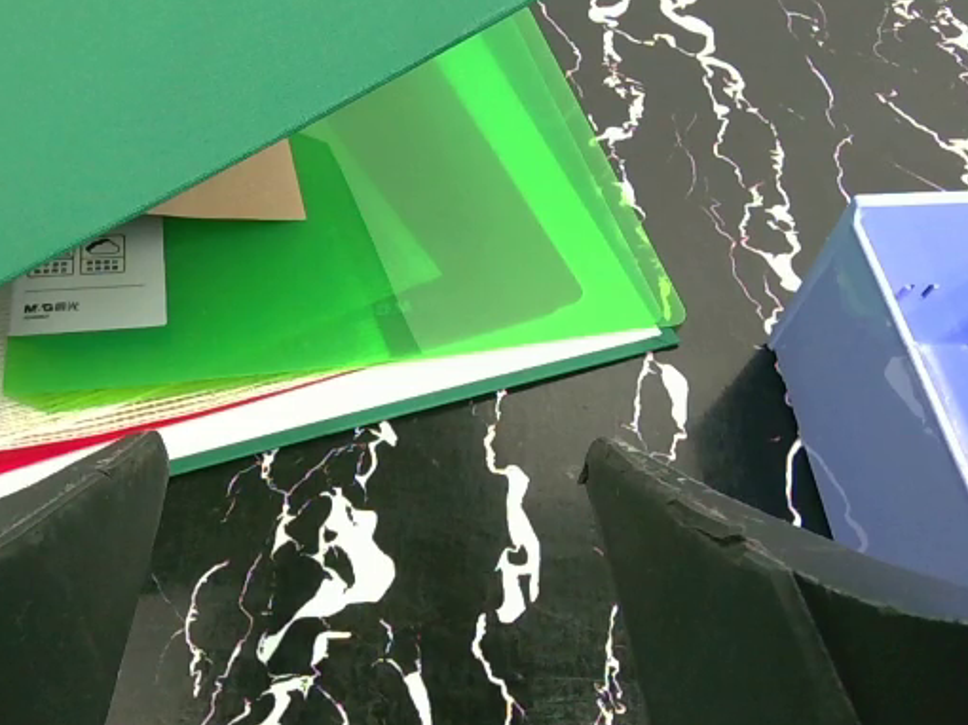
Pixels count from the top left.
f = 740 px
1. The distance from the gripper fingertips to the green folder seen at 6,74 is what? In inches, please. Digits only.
5.6
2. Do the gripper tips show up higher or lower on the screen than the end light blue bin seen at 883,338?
lower
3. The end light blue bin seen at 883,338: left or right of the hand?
right
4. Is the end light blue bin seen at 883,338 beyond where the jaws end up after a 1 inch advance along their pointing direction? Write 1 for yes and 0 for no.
1
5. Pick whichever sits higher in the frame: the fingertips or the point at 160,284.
the point at 160,284
